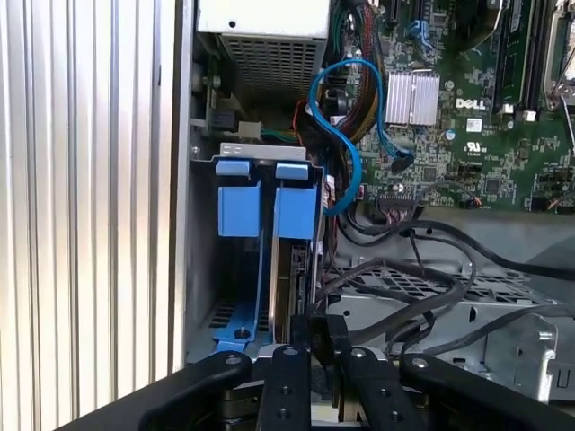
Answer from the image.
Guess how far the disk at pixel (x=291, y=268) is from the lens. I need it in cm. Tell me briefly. Close to 19.3 cm.
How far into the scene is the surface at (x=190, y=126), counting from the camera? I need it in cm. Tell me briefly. Looks like 18.2 cm.
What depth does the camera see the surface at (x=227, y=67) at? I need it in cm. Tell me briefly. About 20.5 cm from the camera.
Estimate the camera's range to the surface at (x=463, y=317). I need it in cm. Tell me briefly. Somewhere near 24.7 cm.
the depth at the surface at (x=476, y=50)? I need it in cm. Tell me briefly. Roughly 30.3 cm.
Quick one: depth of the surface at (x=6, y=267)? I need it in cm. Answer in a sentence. It's about 35.3 cm away.
